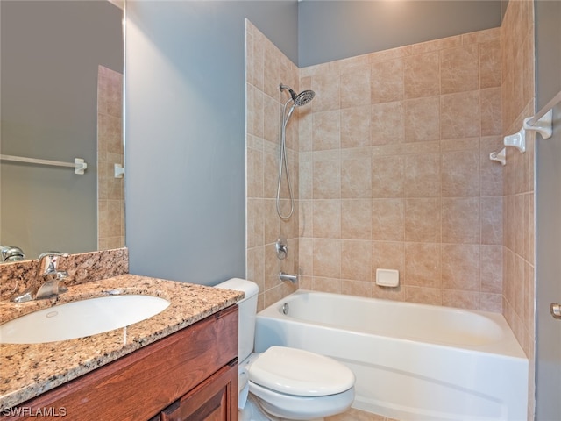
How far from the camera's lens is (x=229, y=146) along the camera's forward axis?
5.55 feet

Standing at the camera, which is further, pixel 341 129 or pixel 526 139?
pixel 341 129

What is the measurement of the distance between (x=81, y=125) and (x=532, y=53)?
5.94ft

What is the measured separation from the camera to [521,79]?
4.70ft

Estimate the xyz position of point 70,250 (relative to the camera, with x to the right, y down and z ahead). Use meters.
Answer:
(-0.69, 0.13, 0.98)

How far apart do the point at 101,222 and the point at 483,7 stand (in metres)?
2.57

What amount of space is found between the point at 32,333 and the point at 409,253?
2.10 metres

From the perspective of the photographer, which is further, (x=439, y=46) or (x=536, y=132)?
(x=439, y=46)

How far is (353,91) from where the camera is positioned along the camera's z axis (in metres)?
2.31

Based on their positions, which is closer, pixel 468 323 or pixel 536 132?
pixel 536 132

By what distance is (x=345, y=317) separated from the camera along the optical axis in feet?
7.46

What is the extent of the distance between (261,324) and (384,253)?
3.44 feet

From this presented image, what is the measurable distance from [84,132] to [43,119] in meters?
0.12

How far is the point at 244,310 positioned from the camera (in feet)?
4.90

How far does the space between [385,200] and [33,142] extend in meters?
2.02

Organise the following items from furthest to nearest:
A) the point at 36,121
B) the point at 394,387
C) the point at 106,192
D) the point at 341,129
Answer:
1. the point at 341,129
2. the point at 394,387
3. the point at 106,192
4. the point at 36,121

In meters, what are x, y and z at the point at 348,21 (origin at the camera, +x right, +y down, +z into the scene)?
(0.53, -1.48, 2.33)

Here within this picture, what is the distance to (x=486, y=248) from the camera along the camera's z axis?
1.97m

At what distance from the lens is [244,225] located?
1800 mm

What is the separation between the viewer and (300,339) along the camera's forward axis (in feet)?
5.72

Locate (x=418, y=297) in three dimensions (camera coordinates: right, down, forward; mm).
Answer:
(994, 628, 2148)

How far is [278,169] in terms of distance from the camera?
2.17 metres

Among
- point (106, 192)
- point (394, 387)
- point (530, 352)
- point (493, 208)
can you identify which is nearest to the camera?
point (106, 192)
